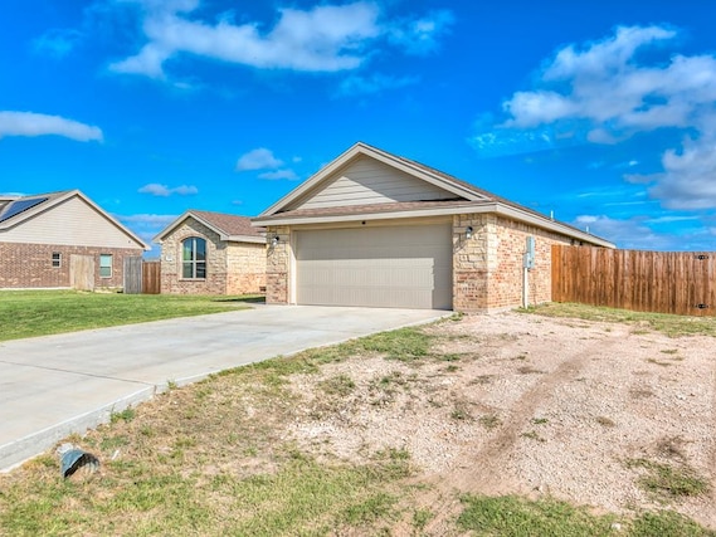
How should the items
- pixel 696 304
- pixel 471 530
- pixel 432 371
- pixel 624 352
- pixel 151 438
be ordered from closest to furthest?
pixel 471 530
pixel 151 438
pixel 432 371
pixel 624 352
pixel 696 304

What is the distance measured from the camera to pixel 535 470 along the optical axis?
4.37m

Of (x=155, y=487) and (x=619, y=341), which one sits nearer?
(x=155, y=487)

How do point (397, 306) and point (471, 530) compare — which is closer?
point (471, 530)

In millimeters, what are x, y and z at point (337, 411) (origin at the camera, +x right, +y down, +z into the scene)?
(-209, 1490, 5703)

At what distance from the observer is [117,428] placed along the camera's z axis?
16.3ft

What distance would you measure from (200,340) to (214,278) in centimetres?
1561

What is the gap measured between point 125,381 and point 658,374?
6.43m

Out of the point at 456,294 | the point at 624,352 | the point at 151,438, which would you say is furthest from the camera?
the point at 456,294

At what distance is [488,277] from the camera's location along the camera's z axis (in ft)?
42.5

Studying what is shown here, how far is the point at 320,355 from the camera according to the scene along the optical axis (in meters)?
7.84

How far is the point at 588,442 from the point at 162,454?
3674 millimetres

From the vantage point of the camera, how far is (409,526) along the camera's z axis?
142 inches

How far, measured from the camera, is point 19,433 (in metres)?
4.47

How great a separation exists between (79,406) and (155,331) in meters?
5.45

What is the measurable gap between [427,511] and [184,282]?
23144 mm

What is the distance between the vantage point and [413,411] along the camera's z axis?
569cm

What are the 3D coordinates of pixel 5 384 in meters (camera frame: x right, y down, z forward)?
(-3.90, 1.28, 6.09)

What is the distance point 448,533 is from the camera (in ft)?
11.5

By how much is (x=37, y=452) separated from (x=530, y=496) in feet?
12.5

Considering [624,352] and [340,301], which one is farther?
[340,301]

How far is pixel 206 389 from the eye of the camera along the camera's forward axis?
603 centimetres

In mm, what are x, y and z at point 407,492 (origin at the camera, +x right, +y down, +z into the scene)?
(365, 1666, 4086)
